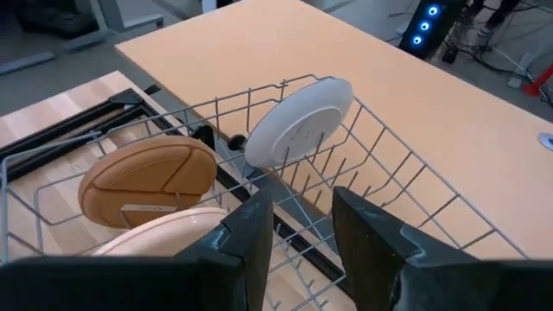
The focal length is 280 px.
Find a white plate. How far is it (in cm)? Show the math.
Location: (301, 121)
Edge pixels: (252, 165), (347, 81)
Apparent size = √((347 - 252)² + (165 - 81)²) = 127 px
Real size ≈ 20.3 cm
Distance = focal length × real size / apparent size = 280 × 20.3 / 127 = 44.8 cm
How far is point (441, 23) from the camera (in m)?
2.02
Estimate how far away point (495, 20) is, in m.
2.32
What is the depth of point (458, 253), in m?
0.06
